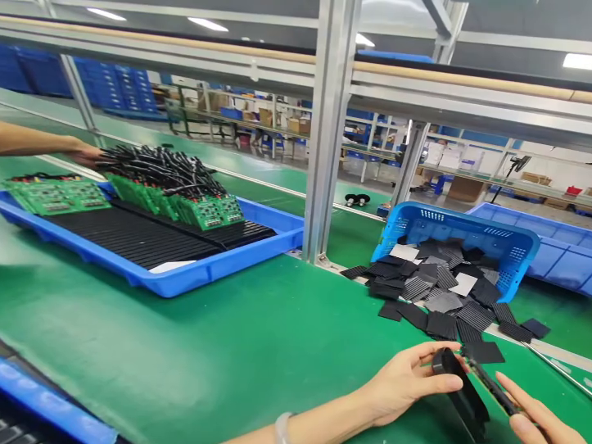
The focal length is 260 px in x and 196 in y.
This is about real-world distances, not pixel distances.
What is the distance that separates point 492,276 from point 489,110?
47.4cm

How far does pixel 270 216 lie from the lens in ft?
2.68

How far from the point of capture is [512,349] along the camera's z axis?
33.7 centimetres

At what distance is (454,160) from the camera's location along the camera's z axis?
3393 millimetres

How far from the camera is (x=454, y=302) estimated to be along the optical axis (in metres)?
0.46

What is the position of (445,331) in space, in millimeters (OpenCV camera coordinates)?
(250, 260, 389)

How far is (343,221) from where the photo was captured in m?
1.05

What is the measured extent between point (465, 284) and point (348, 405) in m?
0.40

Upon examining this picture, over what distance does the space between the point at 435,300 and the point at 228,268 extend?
1.379 ft

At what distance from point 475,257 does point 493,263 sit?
0.05 metres

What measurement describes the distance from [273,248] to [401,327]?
1.208 ft

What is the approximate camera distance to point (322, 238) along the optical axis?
615 mm

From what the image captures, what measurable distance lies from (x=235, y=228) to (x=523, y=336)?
2.469 ft

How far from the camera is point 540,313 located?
0.43 m

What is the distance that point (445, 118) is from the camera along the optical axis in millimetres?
696

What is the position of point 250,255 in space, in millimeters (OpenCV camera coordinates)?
(-87, 93, 616)

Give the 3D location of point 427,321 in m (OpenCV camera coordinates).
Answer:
(0.227, 0.245, 0.418)

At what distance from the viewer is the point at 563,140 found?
0.48 meters
